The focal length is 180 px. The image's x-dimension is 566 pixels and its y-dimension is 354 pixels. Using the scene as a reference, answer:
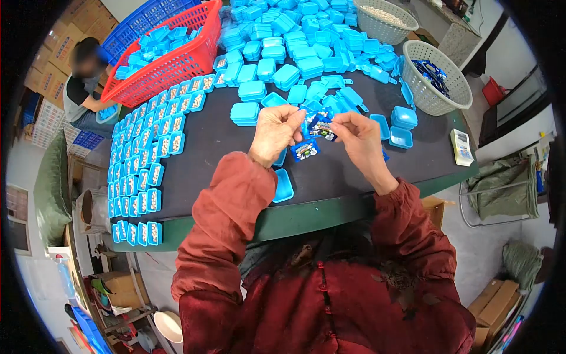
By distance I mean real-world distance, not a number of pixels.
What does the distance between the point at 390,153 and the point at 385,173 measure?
5.30 inches

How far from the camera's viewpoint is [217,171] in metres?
0.286

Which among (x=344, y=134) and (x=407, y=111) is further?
(x=407, y=111)

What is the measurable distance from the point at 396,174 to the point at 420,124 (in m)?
0.171

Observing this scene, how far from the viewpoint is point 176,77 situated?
15.85 inches

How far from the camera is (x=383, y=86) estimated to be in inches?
15.10

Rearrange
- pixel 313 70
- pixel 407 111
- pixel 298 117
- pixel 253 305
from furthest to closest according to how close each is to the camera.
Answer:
pixel 313 70, pixel 407 111, pixel 298 117, pixel 253 305

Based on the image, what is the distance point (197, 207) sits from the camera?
26.8 centimetres

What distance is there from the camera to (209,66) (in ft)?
1.334

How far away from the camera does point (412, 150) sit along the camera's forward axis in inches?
13.50

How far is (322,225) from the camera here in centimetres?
33.1

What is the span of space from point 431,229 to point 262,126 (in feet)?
1.110

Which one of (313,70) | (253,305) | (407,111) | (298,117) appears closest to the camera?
(253,305)

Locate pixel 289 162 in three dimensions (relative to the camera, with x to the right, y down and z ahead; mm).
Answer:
(6, -38, 360)

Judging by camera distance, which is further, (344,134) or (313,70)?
(313,70)

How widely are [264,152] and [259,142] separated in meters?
0.018

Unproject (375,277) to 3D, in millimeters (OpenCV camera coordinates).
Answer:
(132, 142, 218)

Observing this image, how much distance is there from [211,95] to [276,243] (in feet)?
1.460

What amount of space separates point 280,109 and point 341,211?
0.705ft

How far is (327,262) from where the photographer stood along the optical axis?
0.266 meters

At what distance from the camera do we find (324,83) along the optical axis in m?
0.385

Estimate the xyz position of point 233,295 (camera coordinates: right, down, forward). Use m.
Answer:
(-0.079, 0.171, 0.225)

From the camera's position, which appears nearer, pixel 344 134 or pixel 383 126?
pixel 344 134
